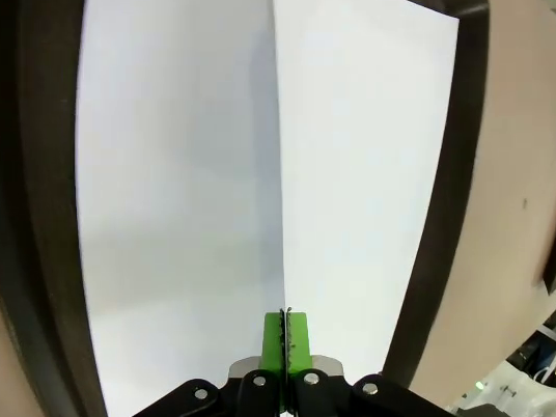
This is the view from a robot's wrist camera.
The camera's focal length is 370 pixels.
Measured from the camera, pixel column 528, row 294 is 53.7 cm away.
Comparing pixel column 109, row 222 with pixel column 268, row 164, the object at greater depth is pixel column 268, row 164.
The estimated distance from pixel column 109, row 222 to pixel column 268, row 164 is 8.3 cm.
Pixel column 248, row 239 and pixel column 121, row 269 sit about 6.8 cm from each other.
